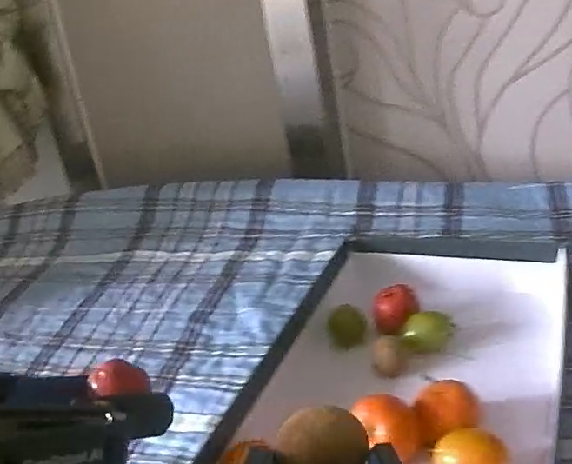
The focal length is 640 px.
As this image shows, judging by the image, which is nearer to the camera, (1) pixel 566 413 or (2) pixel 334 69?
(1) pixel 566 413

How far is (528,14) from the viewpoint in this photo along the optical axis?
2.173 ft

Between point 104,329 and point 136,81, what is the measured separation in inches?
15.10

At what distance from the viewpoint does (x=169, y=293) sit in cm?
56.5

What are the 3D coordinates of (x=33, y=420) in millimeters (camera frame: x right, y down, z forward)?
(-77, 55, 178)

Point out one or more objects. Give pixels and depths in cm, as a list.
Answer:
- kiwi [322,446]: 13.2 cm
- white tray [515,309]: 44.3 cm

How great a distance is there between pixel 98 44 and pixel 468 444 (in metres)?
0.68

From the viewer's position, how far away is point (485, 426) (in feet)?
1.15

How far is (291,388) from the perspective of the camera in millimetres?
399

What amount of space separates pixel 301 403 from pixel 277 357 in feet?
0.11

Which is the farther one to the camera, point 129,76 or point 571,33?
point 129,76

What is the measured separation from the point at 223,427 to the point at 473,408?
5.32 inches

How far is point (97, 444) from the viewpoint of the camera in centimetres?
18.5

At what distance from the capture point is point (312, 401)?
0.40m

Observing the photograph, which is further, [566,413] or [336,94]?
[336,94]

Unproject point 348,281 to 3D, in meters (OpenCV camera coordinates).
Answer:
(0.048, 0.038, 0.494)

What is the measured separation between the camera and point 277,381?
1.279 feet

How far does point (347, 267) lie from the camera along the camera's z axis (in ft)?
1.66
